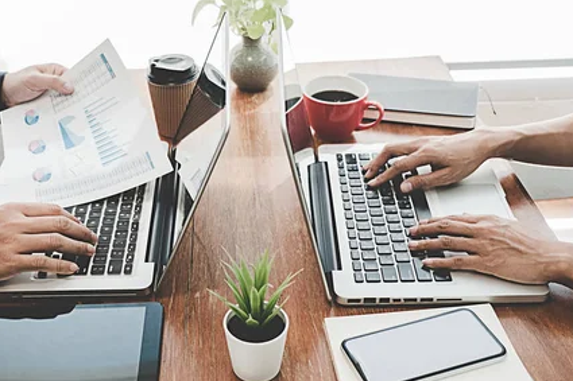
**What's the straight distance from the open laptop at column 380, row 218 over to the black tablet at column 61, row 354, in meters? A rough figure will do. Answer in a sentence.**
That's roughly 0.4 meters.

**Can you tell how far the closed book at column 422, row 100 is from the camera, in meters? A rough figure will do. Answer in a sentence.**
I'd estimate 1.7 meters.

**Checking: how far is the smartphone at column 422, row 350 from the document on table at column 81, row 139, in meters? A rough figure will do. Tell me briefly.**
Straight line: 0.5 meters.

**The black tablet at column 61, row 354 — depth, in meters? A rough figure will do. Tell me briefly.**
1.2 meters.

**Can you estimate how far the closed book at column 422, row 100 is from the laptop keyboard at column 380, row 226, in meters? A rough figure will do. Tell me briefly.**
approx 0.3 meters

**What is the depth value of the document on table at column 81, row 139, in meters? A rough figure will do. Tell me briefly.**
Depth: 1.5 meters.

